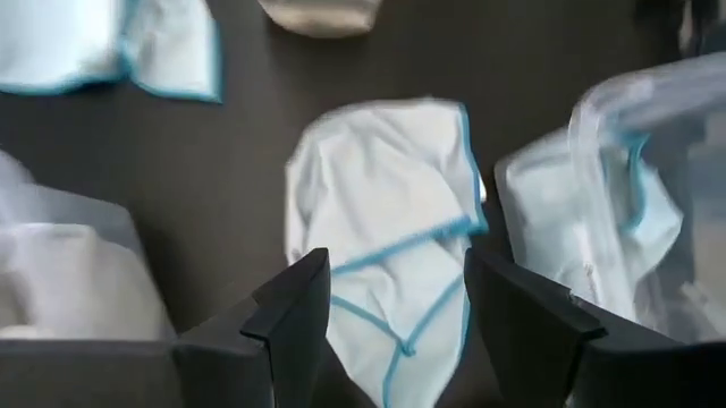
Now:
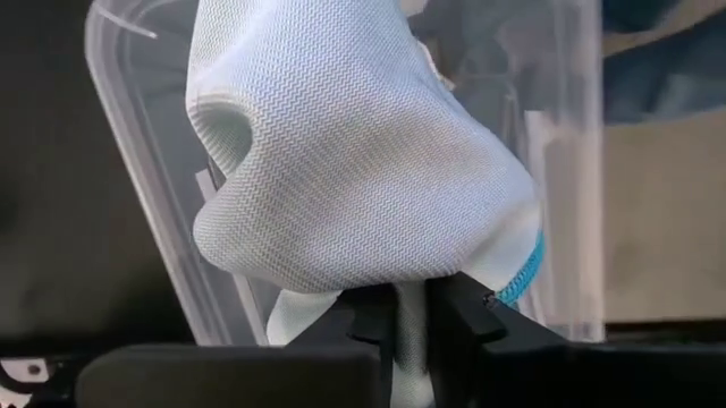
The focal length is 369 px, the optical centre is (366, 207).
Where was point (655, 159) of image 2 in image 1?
out of view
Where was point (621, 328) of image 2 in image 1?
out of view
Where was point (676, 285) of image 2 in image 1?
out of view
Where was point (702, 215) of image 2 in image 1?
out of view
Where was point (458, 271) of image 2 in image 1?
on the gripper
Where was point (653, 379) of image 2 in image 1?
on the gripper
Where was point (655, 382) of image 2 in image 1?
on the gripper
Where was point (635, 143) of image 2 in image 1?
out of view
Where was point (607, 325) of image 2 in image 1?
out of view
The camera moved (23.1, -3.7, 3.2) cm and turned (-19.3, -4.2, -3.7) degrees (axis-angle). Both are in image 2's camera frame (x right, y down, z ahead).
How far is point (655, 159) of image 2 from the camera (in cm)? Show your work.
In image 1: out of view, so can't triangulate
Depth ≈ 32.4 cm
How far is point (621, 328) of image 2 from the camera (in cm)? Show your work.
In image 1: out of view, so can't triangulate
Depth ≈ 37.3 cm
